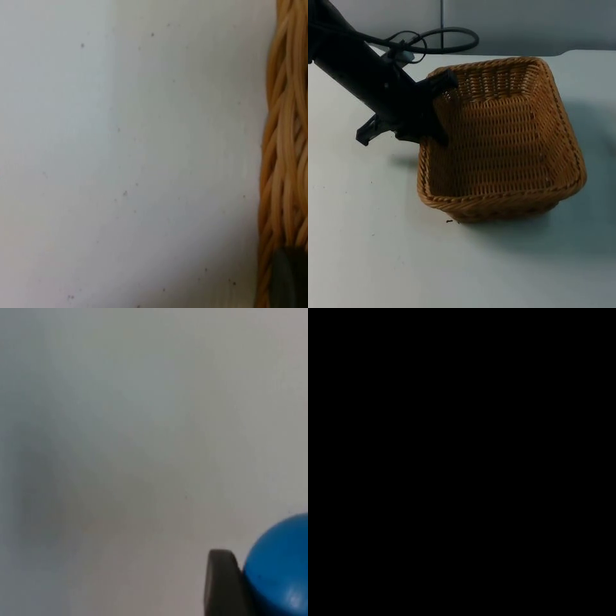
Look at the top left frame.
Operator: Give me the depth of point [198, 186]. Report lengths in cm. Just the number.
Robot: 15.7
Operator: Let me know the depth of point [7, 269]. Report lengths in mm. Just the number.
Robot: 131
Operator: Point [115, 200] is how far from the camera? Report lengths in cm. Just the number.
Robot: 13.9
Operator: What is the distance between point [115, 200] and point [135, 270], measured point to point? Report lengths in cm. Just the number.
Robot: 2.8
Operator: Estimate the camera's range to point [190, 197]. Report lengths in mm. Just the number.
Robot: 156
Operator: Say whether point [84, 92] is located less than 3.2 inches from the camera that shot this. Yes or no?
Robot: No.
